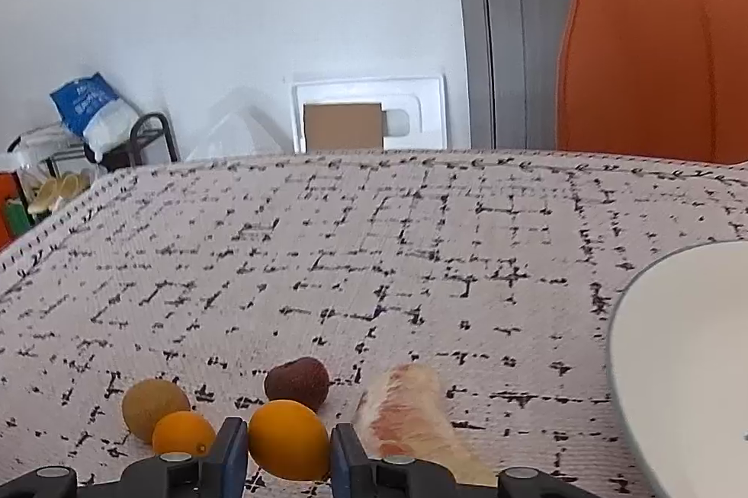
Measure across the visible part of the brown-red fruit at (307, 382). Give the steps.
Actual size ≈ 2.5 cm
Edges: (268, 372), (329, 389)
Apparent size = √((329 − 268)² + (389 − 372)²) = 63 px
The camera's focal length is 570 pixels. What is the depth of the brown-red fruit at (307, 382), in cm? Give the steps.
Depth = focal length × actual size ÷ apparent size = 570 × 2.5 ÷ 63 = 22.6 cm
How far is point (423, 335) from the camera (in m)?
0.255
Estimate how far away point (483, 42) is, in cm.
141.6
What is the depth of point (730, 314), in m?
0.199
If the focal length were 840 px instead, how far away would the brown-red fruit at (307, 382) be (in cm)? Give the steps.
Depth = focal length × actual size ÷ apparent size = 840 × 2.5 ÷ 63 = 33.3 cm
